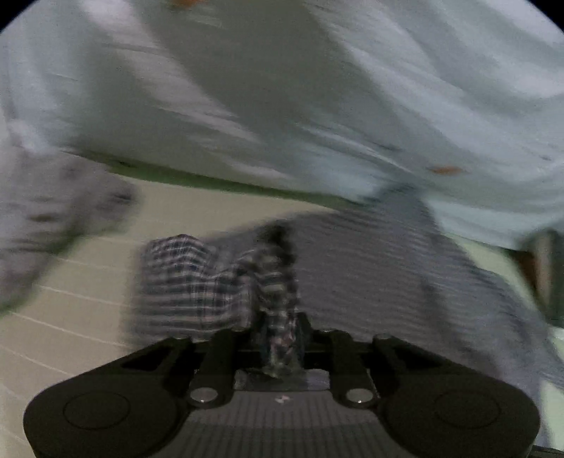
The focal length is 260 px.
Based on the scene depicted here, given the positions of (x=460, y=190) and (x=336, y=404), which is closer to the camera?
(x=336, y=404)

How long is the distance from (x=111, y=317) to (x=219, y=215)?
0.684 feet

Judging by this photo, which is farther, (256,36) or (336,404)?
(256,36)

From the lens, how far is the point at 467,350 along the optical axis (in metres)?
0.267

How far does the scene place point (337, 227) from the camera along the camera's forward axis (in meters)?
0.380

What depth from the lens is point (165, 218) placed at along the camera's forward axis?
340 millimetres

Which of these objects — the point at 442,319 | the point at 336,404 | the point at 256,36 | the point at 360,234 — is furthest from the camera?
the point at 360,234

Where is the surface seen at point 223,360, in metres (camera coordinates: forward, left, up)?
(0.075, 0.018, -0.035)

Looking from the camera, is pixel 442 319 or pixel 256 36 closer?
pixel 256 36

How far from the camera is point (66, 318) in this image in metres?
0.203

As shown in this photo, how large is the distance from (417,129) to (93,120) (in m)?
0.515

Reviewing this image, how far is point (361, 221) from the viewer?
403mm

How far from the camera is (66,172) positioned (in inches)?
11.30

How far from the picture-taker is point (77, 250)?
0.262 metres

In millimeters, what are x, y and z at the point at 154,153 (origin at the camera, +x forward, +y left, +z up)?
(374, 206, 151)

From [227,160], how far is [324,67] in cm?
20.5

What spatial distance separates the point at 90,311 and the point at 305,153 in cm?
36.6

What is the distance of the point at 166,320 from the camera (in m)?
0.234

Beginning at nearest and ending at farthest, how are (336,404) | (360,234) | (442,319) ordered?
(336,404), (442,319), (360,234)

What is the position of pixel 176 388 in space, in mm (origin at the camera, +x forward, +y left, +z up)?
(62, 29, -40)

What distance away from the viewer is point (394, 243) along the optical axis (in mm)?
387

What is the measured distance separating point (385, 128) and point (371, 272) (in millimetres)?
215

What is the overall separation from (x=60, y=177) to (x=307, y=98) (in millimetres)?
375
